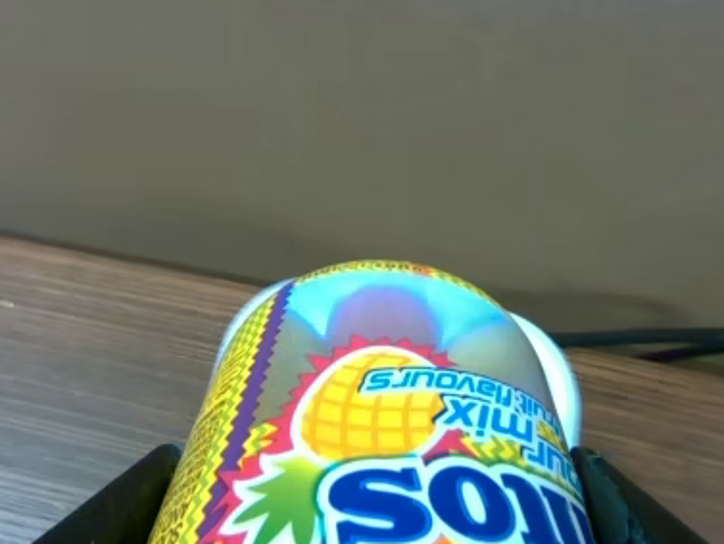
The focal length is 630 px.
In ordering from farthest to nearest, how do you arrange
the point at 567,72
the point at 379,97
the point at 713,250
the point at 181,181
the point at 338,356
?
the point at 181,181 > the point at 713,250 > the point at 379,97 > the point at 567,72 > the point at 338,356

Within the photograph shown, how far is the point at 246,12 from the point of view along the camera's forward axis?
0.193m

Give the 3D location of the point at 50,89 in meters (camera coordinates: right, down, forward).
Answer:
(-0.118, -0.069, 0.236)

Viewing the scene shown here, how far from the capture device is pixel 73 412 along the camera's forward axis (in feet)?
0.794

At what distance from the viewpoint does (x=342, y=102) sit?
0.698ft

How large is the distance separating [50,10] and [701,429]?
0.931 feet

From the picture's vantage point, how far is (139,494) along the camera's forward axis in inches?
3.04

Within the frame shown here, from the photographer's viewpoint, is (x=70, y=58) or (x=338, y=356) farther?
(x=70, y=58)

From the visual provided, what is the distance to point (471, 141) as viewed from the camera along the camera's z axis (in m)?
0.214

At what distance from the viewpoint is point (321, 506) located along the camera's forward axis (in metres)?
0.064

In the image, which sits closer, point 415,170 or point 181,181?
point 415,170

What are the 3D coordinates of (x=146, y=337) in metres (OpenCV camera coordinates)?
(-0.090, 0.027, 0.264)

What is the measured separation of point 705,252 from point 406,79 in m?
0.131

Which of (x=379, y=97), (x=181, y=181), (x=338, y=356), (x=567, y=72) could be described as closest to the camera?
(x=338, y=356)

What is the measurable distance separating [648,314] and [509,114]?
0.119 meters

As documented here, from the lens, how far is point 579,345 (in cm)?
26.2

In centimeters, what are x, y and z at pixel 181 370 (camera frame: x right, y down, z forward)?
(-7.3, 3.9, 25.5)

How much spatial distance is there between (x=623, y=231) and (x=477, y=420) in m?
0.180

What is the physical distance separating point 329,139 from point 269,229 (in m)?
0.062

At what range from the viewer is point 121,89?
0.749 feet

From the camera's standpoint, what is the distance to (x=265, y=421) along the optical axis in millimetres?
75

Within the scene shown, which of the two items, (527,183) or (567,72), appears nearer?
(567,72)

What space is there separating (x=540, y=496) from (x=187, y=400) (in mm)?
199
